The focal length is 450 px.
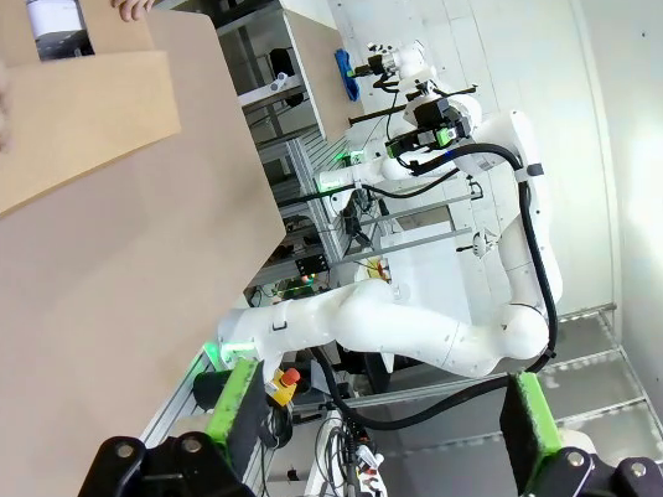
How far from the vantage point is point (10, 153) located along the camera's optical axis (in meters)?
0.330

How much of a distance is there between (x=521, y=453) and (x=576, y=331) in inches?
154.94

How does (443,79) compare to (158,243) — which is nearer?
(158,243)

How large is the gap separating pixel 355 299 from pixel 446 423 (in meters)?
2.558

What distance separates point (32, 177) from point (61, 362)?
0.714ft

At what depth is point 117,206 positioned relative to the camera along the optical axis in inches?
23.51

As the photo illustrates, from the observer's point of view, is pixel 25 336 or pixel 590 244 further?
pixel 590 244

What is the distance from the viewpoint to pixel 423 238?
1902 mm

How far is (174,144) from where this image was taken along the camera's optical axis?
2.493 feet

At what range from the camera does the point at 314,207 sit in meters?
1.893

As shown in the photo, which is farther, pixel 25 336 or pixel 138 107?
pixel 138 107

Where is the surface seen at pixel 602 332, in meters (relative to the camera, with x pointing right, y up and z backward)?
(2.293, -0.702, -3.282)

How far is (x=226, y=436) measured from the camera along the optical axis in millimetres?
106

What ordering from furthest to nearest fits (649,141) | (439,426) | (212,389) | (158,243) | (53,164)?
(439,426), (649,141), (212,389), (158,243), (53,164)

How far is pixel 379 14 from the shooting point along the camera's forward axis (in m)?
2.945

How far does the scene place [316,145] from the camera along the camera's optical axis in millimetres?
2061

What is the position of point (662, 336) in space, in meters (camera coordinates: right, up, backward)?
(2.305, -0.599, -2.498)

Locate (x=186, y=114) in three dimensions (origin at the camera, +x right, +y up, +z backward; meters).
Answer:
(-0.282, 0.260, -0.819)

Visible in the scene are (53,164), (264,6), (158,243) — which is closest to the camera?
(53,164)

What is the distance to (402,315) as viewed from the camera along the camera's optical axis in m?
0.832

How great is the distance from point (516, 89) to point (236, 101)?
8.490 feet

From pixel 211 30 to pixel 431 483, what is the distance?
2806 mm

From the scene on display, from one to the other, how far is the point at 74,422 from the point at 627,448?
10.371 feet
